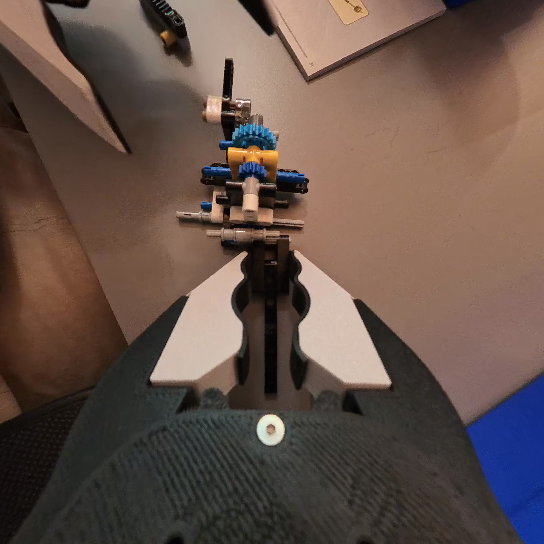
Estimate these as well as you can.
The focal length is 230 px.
- What's the camera's distance to the surface at (81,11)? Use inches. Round it.
- Approximately 7 inches
- Which is nearest the camera out of the surface at (390,435) and the surface at (48,199)?
- The surface at (390,435)
- What's the depth of the surface at (251,237) in this frame? Use inches. Round it.
- Approximately 5 inches
- distance camera the surface at (449,21)
Use inches. Round it.
- Approximately 7 inches
- What's the 3D distance the surface at (422,172) to the surface at (290,311)? Use inches. Round it.
- Approximately 6 inches
- distance from camera to the surface at (290,311)? Use inches. Round it.
- Approximately 6 inches
- I want to know how far the surface at (422,172) is from the camera. Use inches. Round it.
- Approximately 7 inches
